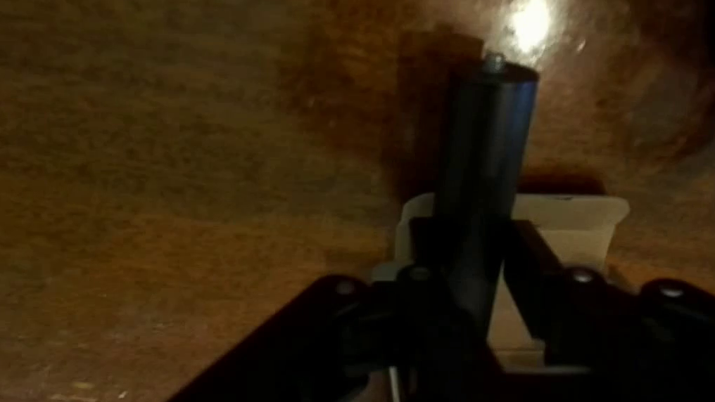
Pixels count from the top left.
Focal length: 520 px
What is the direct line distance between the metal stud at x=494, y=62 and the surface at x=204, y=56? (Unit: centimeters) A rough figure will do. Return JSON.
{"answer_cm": 9}
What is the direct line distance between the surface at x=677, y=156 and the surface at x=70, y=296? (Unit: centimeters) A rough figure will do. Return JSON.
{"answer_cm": 24}
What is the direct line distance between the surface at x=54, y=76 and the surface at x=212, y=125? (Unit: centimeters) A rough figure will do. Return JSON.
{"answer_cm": 5}
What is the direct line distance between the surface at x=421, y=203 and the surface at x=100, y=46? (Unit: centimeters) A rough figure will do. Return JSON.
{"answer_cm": 12}
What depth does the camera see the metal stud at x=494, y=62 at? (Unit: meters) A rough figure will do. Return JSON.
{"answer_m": 0.14}
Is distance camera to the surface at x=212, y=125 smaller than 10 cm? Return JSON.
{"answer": false}
